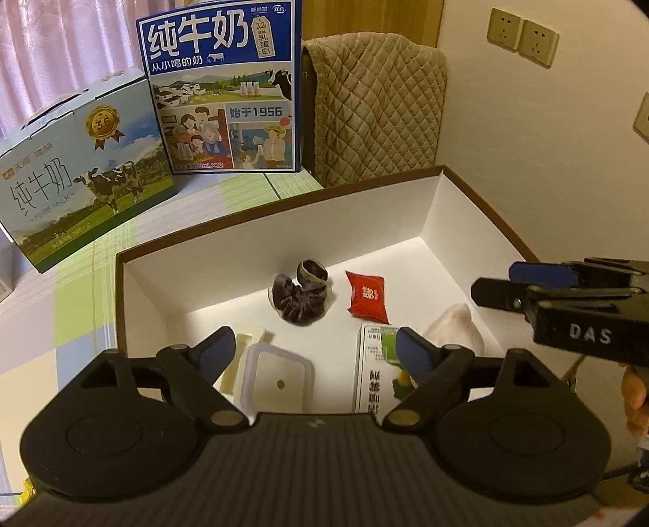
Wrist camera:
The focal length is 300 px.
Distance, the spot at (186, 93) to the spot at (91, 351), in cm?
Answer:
36.4
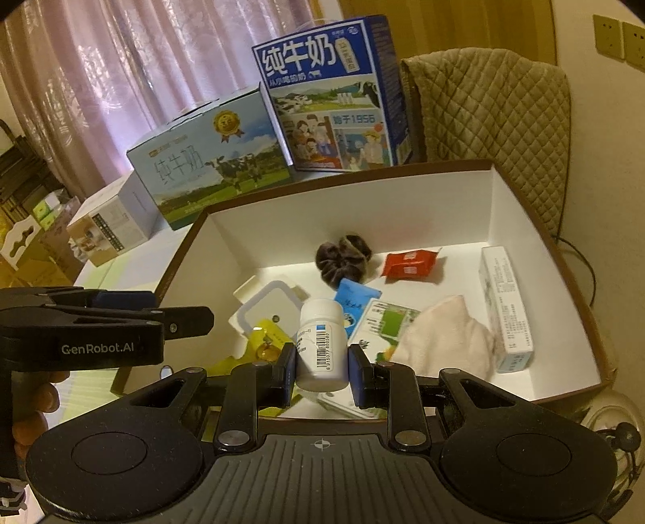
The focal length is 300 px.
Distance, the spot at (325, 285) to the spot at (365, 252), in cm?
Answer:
6.3
